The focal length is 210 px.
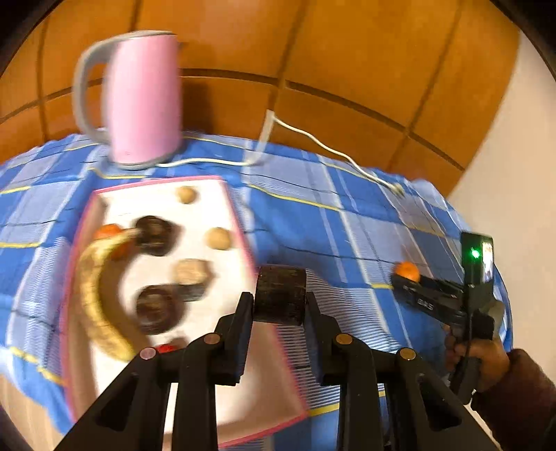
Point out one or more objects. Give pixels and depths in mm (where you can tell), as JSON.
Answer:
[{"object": "pink kettle", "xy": [142, 97], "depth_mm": 219}, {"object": "dark brown round fruit", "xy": [159, 309], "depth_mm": 152}, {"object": "banana", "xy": [94, 298]}, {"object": "orange fruit", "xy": [109, 231], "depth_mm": 174}]

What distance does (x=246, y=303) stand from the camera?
0.349 feet

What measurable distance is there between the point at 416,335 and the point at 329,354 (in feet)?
0.821

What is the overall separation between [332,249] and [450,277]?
305 mm

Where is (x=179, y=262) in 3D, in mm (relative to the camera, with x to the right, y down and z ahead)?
(-92, 20, 188)

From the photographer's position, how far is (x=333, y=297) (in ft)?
0.684

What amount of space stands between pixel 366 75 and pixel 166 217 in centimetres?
52.4

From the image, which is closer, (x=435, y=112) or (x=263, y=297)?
(x=263, y=297)

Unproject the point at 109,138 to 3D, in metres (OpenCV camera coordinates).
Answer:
(-0.283, -0.175, 0.246)

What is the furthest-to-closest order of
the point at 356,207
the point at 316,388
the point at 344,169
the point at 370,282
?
the point at 344,169 > the point at 356,207 > the point at 370,282 > the point at 316,388

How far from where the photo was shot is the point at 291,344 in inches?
7.38

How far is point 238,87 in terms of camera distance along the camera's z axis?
1.265 ft

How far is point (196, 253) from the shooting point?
228 mm

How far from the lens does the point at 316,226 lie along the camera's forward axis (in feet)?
1.057

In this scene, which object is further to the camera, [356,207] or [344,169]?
[344,169]

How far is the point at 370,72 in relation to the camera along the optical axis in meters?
0.352

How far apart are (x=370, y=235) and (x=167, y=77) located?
432 millimetres

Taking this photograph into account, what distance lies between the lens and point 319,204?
364 millimetres
